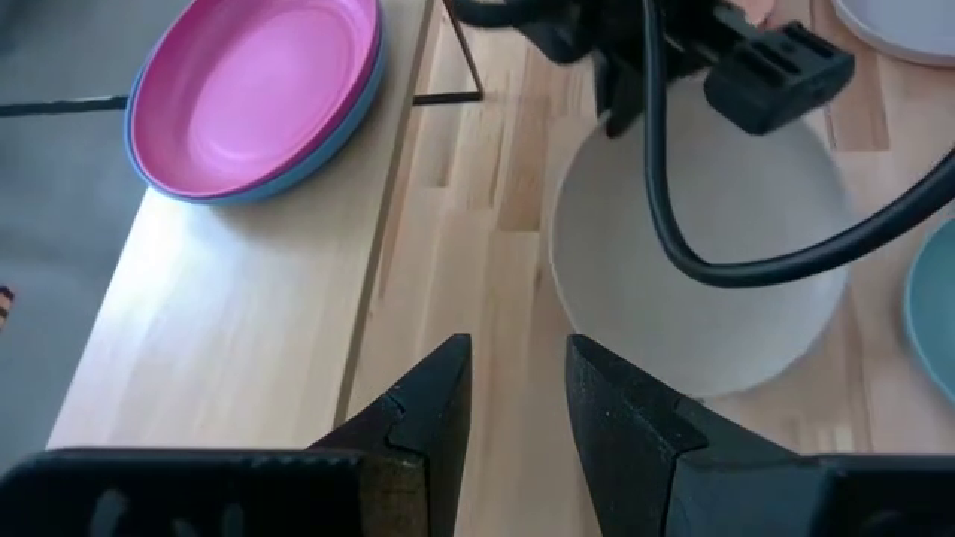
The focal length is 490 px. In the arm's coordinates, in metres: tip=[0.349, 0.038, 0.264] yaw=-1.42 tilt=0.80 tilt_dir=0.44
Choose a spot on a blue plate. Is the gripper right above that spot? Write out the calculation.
Blue plate: pixel (321, 149)
Going straight down, the gripper lands at: (602, 442)
Offset right in the image: about -0.136 m
Offset up in the image: about 0.154 m
Image right, in the arm's axes = (cos(yaw), sin(yaw)) = (cos(-1.42), sin(-1.42)) = (0.150, -0.989)
Image up, in the arm's axes = (-sin(yaw), cos(yaw)) = (0.989, 0.150)
Move = offset right * image right + offset up * image up = -0.136 * (0.150, -0.989) + 0.154 * (0.989, 0.150) = (0.132, 0.158) m
Goal = tip + move = (0.349, 0.038) + (0.132, 0.158) = (0.481, 0.196) m
Distance to move = sqrt(0.132^2 + 0.158^2) = 0.206 m
Lined up (within 0.02 m)? 0.206 >= 0.02, so no
